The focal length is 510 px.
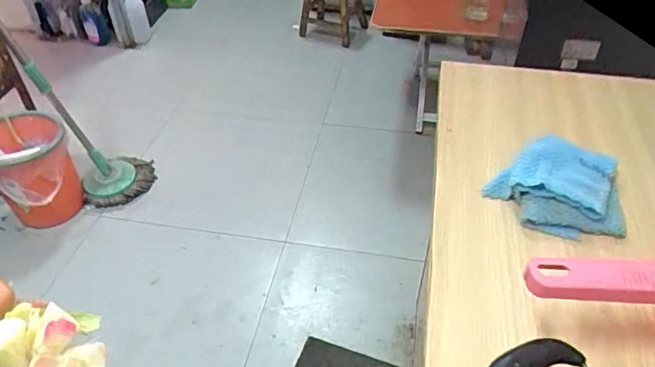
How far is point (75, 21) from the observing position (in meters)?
2.234

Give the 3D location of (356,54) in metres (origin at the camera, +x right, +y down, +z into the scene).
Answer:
(0.145, -0.648, 2.537)

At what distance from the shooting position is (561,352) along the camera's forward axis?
1.167ft

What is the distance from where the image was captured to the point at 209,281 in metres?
1.420

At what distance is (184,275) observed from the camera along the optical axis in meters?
1.429

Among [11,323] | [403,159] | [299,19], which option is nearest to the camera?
[11,323]

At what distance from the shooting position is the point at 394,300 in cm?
135.5

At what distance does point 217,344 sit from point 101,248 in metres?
0.497

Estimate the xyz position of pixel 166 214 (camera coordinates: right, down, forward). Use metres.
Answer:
(-0.497, 0.096, 1.561)

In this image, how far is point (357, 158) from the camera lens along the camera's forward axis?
74.68 inches

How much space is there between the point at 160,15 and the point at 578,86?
210.2cm

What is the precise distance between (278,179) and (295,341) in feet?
2.812

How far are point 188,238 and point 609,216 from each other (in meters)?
1.214

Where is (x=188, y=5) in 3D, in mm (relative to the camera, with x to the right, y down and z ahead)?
(-693, -889, 2516)

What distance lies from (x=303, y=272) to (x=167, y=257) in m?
0.401

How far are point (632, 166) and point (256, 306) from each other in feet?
3.235

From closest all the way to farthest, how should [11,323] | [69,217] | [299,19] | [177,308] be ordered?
1. [11,323]
2. [177,308]
3. [69,217]
4. [299,19]

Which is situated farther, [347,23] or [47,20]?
[347,23]

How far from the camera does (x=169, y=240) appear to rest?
4.928 ft

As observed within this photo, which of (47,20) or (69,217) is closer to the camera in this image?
(69,217)

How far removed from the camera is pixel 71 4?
2190 millimetres

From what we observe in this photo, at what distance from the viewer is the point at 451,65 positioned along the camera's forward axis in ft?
2.595

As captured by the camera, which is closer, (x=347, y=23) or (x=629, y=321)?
(x=629, y=321)
